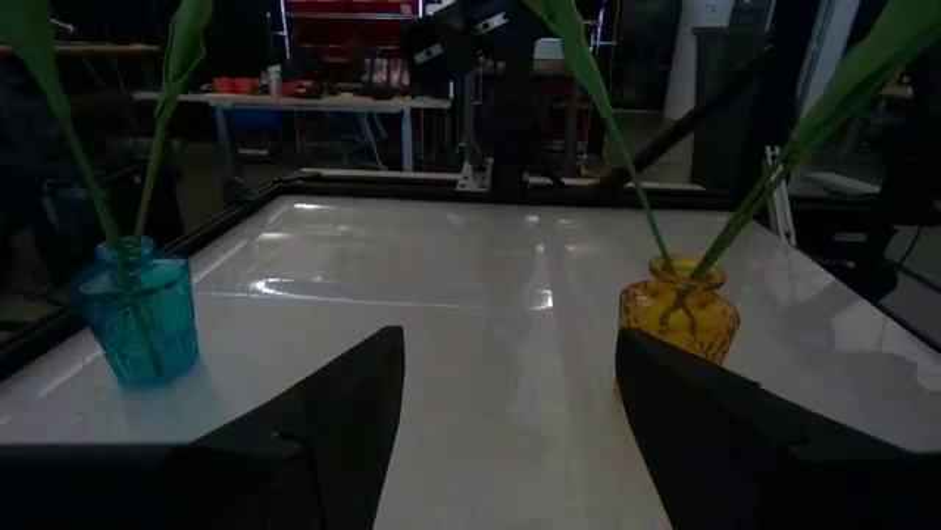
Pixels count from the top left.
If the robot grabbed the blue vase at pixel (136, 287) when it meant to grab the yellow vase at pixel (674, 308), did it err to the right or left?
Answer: left
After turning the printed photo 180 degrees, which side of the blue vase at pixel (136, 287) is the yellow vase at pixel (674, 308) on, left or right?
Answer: left
